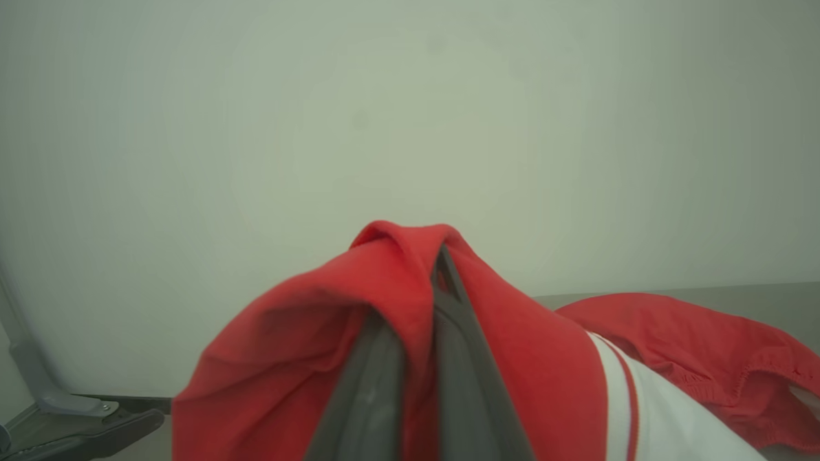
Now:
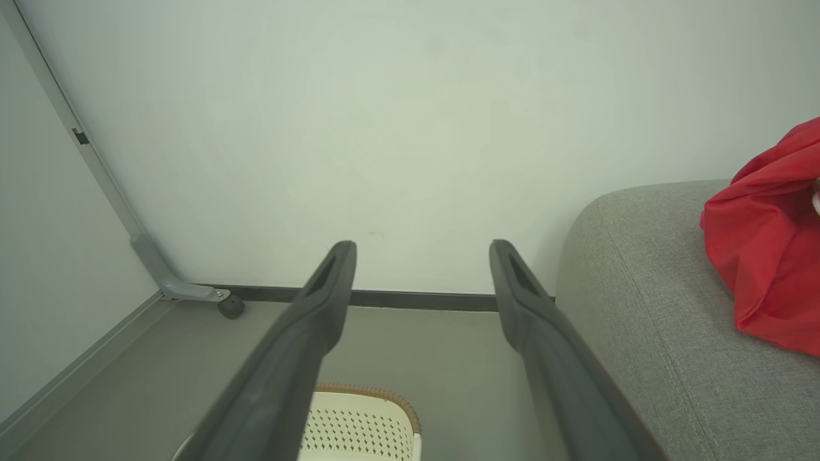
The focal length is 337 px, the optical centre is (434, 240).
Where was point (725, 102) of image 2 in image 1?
[570, 242]
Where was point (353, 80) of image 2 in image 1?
[270, 208]
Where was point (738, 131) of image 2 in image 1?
[583, 263]
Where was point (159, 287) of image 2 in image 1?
[35, 400]
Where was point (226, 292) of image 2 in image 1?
[114, 405]
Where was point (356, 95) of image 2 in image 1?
[272, 221]
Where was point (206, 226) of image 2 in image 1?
[101, 332]
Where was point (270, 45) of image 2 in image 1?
[192, 174]
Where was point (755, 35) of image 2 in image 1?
[584, 197]
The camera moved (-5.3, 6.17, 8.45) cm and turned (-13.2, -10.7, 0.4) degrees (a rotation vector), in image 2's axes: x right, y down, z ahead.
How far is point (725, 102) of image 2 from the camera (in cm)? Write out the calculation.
In image 1: (570, 242)
Lens distortion: too large to triangulate
Estimated depth ≈ 45.8 cm
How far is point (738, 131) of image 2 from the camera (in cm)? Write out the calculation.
In image 1: (583, 263)
Lens distortion: too large to triangulate
Estimated depth ≈ 47.4 cm
